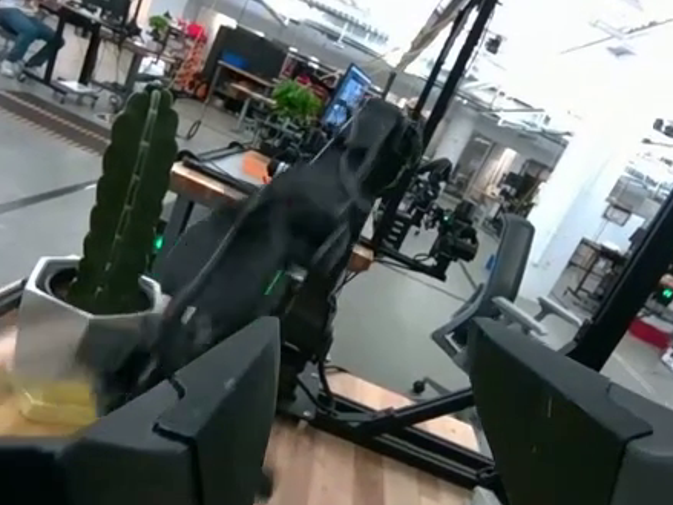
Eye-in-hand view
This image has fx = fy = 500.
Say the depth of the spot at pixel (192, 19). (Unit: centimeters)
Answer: 520.4 centimeters
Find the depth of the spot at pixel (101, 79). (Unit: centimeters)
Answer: 538.9 centimeters
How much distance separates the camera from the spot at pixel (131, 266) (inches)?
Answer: 20.4 inches
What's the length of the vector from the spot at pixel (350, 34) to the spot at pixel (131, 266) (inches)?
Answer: 199.1 inches
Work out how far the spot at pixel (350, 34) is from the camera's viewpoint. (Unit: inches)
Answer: 198.7 inches
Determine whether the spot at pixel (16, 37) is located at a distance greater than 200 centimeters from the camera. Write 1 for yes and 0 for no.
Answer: 1
